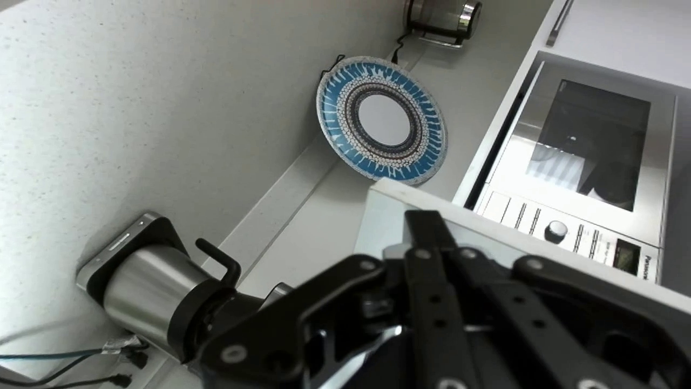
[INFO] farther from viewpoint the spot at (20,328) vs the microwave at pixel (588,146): the microwave at pixel (588,146)
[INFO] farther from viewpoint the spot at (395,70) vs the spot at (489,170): the spot at (395,70)
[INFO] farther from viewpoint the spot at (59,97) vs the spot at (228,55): the spot at (228,55)
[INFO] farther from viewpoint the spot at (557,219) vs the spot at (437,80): the spot at (437,80)
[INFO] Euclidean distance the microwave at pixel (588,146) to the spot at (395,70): 71 cm
